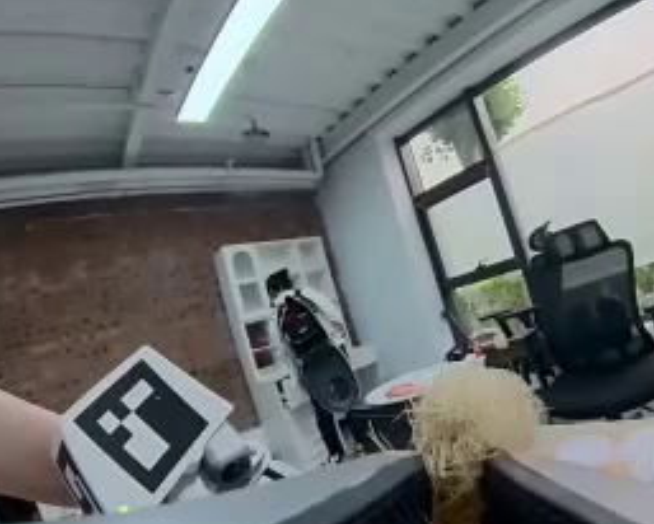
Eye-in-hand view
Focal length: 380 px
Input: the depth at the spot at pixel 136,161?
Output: Estimated at 3.13 m.
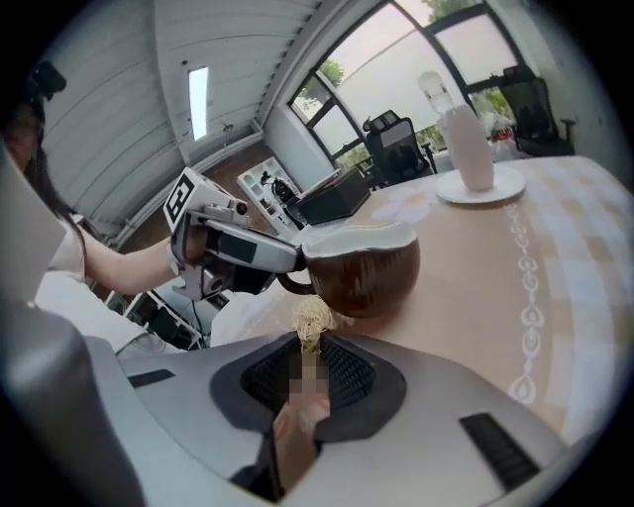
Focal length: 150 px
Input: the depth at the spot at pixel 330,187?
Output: Estimated at 0.35 m.
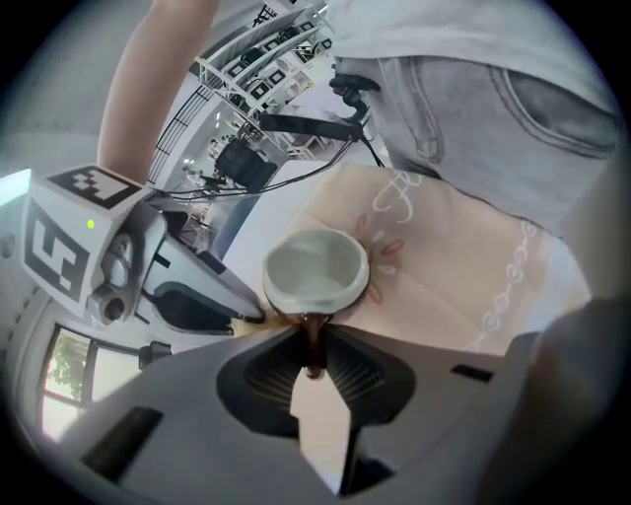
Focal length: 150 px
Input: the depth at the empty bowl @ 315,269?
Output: Estimated at 0.14 m.
